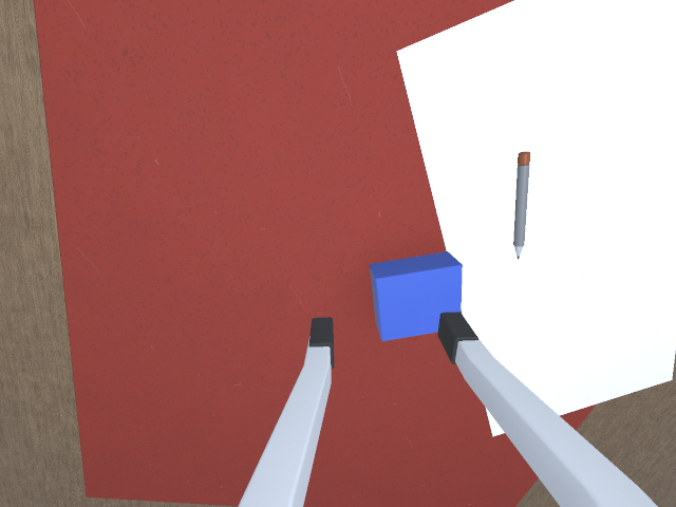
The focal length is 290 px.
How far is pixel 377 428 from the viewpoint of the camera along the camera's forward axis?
0.381m

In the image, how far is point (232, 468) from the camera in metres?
0.391

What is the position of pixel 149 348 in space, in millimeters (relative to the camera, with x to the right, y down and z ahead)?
(-199, 100, 307)

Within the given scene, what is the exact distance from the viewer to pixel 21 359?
1399mm

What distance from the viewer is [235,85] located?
22.1cm

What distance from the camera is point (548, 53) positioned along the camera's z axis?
0.747 ft

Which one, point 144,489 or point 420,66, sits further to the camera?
point 144,489

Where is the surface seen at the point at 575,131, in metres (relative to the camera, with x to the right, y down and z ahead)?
(0.205, -0.106, 0.252)

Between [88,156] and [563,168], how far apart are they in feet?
1.329

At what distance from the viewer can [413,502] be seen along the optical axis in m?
0.452

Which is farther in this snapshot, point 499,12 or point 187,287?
point 187,287

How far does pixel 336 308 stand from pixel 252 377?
130mm

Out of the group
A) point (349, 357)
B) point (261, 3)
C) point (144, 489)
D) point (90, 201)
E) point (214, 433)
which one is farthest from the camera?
point (144, 489)

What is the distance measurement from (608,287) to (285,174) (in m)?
0.364

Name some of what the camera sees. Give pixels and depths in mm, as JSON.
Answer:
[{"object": "pen", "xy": [521, 201], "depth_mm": 264}, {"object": "box", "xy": [415, 294], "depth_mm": 266}]

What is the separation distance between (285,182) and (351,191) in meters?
0.058

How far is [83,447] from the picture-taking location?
0.356 m

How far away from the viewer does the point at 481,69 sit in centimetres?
22.8
